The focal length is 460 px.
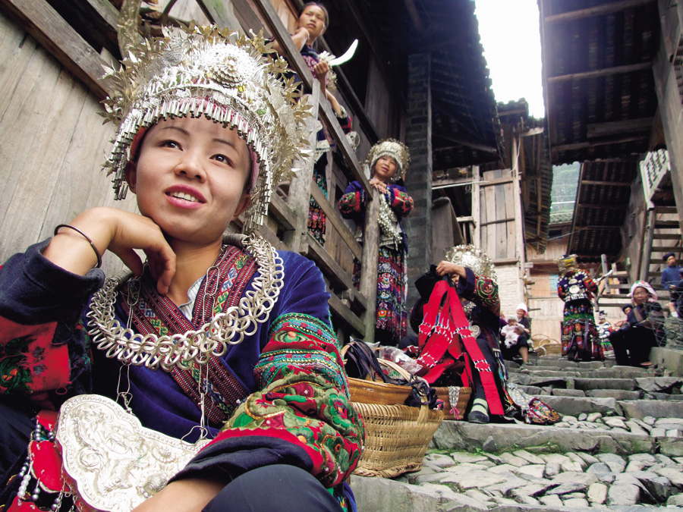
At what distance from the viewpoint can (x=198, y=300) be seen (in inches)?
50.4

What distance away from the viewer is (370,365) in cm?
297

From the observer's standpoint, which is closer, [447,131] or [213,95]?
[213,95]

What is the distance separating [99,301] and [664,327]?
304 inches

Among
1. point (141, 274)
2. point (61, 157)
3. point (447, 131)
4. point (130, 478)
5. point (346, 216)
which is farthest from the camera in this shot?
point (447, 131)

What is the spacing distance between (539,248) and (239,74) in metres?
22.6

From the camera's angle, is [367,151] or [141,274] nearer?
[141,274]

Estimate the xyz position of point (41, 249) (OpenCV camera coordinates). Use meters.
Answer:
(-0.65, -0.01, 1.00)

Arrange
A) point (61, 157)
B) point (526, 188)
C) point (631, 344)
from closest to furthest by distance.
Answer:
point (61, 157), point (631, 344), point (526, 188)

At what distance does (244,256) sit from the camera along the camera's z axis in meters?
1.42

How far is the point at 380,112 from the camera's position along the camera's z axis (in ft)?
27.6

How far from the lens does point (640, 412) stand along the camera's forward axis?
14.5 ft

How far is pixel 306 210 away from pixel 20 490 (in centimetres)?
274

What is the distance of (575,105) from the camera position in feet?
27.1

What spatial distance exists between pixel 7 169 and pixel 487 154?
34.5ft

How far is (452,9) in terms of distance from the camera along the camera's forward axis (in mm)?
8289

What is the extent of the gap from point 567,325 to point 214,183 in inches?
352

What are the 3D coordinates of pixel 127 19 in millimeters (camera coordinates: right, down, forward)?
(-835, -925, 1808)

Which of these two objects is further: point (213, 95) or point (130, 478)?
point (213, 95)

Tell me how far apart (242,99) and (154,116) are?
0.26m

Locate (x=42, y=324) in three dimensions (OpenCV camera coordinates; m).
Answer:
(-0.65, 0.15, 1.00)

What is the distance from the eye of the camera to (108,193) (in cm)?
211

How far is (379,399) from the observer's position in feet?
8.68
